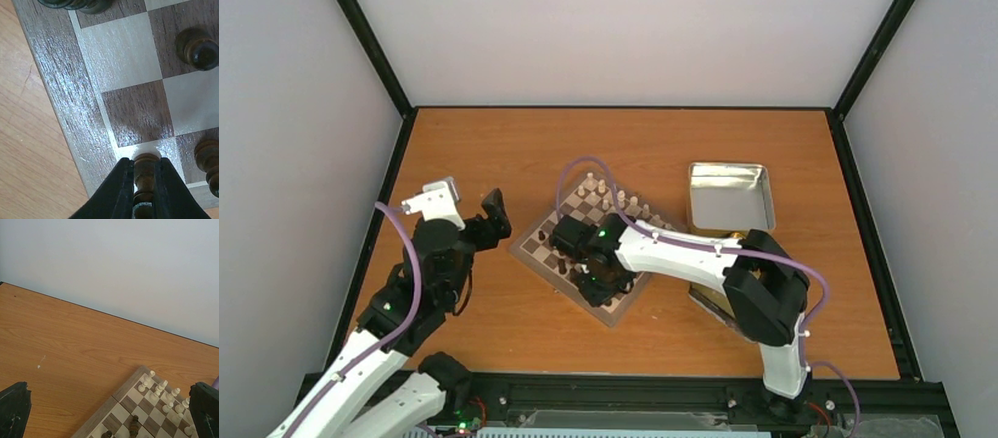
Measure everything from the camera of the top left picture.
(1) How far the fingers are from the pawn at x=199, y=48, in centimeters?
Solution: About 5.3 cm.
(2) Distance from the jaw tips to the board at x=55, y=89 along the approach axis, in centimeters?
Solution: 2.7 cm along the approach axis.
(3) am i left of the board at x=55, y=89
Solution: No.
